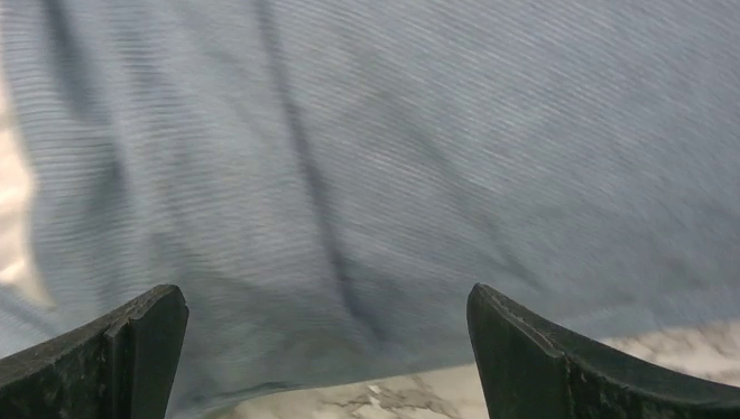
Query: Which is closer to where the photo was taken from, the spot at <206, 412> or the spot at <391, 315>? Format: JSON
Result: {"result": "spot at <391, 315>"}
Query: distance from camera to the spot at <311, 59> in mm? Format: JSON
Result: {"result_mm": 178}
Query: What's the straight distance from the spot at <391, 315> over to the spot at <40, 157> in mm? Format: JSON
Result: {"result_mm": 155}
Query: What is the Euclidean distance between the spot at <98, 134> and the spot at <311, 59> in mm? Format: JSON
Result: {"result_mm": 87}
Query: The spot at <98, 134> is how far from the camera in mm? Format: JSON
Result: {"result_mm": 182}
Query: I need the actual distance from the spot at <206, 412> to the spot at <232, 196>, not the on-screen one. (in mm) Format: JSON
Result: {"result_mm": 132}
Query: So how far away from us is the spot at <232, 196> in this picture in mm? Format: JSON
Result: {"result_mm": 178}
Query: For this image, determine the depth of the spot at <40, 157>. (in mm) Format: JSON
Result: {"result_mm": 185}
